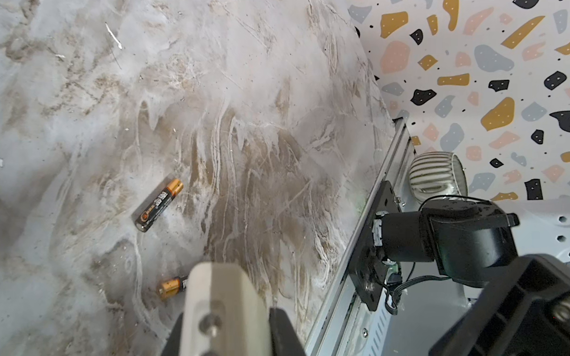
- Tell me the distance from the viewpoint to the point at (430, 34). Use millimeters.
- 629 millimeters
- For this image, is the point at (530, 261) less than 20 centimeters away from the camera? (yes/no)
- yes
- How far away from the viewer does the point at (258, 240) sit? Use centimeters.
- 29.4 centimeters
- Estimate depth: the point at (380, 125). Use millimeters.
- 603 millimeters
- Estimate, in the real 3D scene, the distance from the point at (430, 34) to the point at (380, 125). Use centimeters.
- 19.2 centimeters
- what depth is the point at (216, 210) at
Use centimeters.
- 25.8 centimeters
